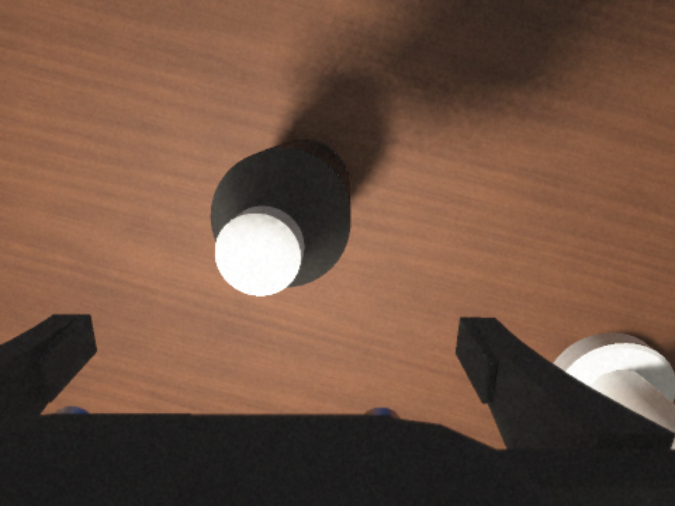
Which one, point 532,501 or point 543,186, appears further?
point 543,186

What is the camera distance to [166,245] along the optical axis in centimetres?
33.2

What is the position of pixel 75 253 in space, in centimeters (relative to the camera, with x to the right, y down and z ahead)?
(-20.5, 0.1, 33.6)

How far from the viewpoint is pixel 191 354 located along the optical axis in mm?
359

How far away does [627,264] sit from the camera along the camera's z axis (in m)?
0.33

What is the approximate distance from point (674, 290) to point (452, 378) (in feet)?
0.58

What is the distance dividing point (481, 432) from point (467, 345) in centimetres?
31.8

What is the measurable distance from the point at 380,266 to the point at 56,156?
25.2 cm

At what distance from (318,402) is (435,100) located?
0.26 metres

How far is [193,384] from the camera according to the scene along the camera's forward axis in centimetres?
36.7

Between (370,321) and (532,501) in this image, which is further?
(370,321)

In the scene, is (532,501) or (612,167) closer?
(532,501)

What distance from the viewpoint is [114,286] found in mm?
343

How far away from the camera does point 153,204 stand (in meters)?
0.32

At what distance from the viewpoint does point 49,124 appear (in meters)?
0.31

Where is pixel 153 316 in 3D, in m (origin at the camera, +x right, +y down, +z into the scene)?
(-0.149, 0.052, 0.350)

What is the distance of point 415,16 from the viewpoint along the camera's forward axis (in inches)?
11.14
